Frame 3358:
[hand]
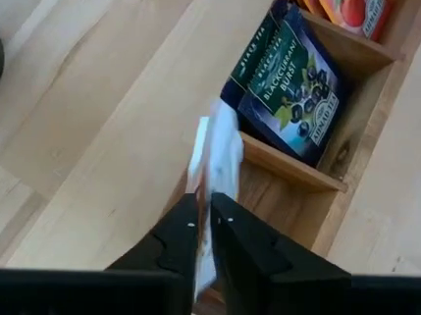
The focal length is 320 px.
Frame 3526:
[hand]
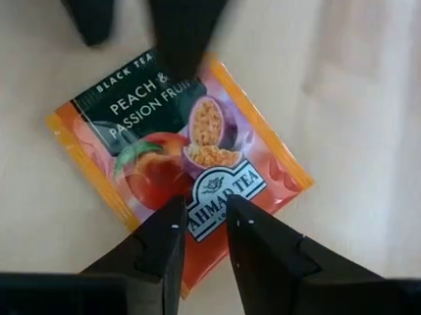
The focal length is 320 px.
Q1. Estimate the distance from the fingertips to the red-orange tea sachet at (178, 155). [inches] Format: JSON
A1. {"answer_in": 0.8}

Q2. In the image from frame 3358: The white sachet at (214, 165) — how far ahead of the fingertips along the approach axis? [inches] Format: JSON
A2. {"answer_in": 0.4}

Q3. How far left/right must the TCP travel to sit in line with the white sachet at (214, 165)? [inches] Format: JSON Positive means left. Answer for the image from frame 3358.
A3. {"left_in": -0.3}

